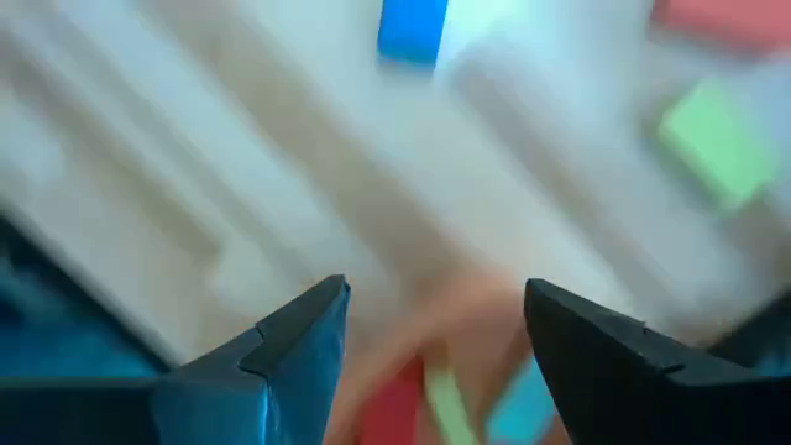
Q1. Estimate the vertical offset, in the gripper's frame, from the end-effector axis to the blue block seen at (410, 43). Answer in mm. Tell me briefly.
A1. Shift 70 mm up.

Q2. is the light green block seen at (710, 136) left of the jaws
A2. No.

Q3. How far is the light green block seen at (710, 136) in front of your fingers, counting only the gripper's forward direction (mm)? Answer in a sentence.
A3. The approach-axis offset between the TCP and the light green block seen at (710, 136) is 108 mm.

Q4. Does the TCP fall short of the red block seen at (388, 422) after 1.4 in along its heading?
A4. Yes.

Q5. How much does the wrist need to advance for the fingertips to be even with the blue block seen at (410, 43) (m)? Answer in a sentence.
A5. The gripper's remaining advance to be level with the blue block seen at (410, 43) is 0.114 m.

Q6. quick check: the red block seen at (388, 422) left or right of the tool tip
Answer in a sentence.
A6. Measured against the claw, the red block seen at (388, 422) lies left.

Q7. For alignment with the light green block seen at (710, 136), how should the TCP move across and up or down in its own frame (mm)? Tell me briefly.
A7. It's 145 mm right and 27 mm up.

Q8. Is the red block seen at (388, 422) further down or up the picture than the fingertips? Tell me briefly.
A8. The red block seen at (388, 422) is further down in the picture.

